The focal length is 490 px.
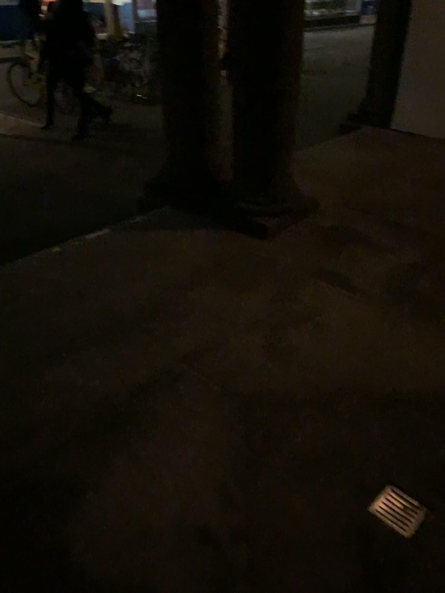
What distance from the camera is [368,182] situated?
13.1 feet

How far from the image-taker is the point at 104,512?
1.53m

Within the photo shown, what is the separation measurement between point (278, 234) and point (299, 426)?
1.63 metres

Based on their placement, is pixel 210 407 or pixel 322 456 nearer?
pixel 322 456

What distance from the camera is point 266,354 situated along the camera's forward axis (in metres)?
2.18

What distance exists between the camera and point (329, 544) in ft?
4.74

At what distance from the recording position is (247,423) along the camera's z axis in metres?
1.84

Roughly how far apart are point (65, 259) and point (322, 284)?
1.53 metres

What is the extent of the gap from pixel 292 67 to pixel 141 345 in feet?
5.96

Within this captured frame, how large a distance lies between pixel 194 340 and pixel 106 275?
81cm

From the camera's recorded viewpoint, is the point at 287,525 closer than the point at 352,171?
Yes

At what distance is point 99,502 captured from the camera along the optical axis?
1.56 metres

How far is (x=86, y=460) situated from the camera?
1.70 meters

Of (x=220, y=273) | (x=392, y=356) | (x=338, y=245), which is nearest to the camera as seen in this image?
(x=392, y=356)

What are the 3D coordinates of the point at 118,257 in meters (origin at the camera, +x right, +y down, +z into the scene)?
(-0.63, -0.20, 2.98)

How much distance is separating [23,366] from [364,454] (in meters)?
1.44

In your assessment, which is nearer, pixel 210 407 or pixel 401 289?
pixel 210 407

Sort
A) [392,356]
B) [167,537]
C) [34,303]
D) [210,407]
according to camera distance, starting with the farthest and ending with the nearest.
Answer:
[34,303] > [392,356] > [210,407] > [167,537]

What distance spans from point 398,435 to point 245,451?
0.57 meters

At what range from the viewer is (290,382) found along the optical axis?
2.03 meters

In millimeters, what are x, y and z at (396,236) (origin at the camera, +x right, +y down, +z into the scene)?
(1137, -350, 3189)

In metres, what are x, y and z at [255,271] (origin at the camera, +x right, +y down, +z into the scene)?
(0.19, -0.11, 2.81)

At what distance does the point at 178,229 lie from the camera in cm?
334
